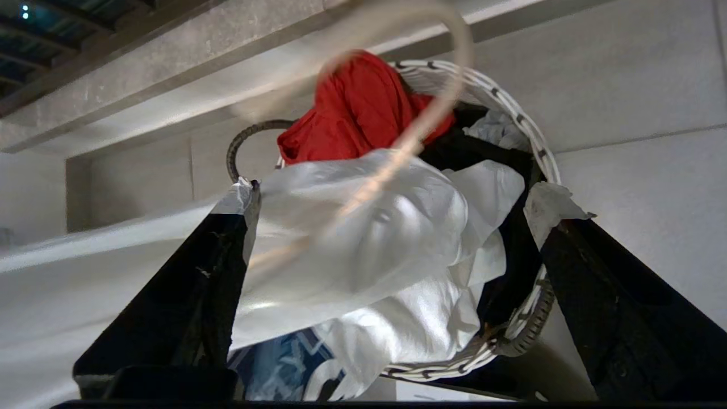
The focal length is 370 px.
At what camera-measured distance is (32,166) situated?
1.22 metres

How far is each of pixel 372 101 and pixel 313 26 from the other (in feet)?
0.90

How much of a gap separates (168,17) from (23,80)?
0.53 meters

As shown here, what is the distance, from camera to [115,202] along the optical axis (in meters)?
1.29

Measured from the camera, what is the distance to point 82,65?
805mm

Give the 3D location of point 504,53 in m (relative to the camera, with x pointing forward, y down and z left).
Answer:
(0.693, -0.290, -0.265)

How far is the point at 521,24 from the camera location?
0.66m

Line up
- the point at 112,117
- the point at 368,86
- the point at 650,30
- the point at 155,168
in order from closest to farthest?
the point at 368,86, the point at 650,30, the point at 112,117, the point at 155,168

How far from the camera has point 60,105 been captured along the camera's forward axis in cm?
92.5

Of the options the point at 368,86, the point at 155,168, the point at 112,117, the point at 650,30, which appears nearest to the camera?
the point at 368,86

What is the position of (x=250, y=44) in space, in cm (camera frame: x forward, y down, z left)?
(63.0, -27.9, 19.6)

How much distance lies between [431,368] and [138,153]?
1.22m

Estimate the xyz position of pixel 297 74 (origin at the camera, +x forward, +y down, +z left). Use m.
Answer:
(0.801, -0.289, 0.147)

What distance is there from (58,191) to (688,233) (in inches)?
68.25

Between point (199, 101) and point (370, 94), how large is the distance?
2.248 feet

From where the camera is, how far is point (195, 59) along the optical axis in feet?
2.26

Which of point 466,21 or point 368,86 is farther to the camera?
point 466,21

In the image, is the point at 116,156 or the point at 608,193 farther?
the point at 116,156

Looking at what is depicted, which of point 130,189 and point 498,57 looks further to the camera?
point 130,189

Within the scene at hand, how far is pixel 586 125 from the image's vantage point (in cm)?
62.6

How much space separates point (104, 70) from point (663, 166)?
3.664ft

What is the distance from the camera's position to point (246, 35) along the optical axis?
0.62m

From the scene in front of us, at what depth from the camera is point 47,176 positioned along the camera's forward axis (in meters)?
1.25
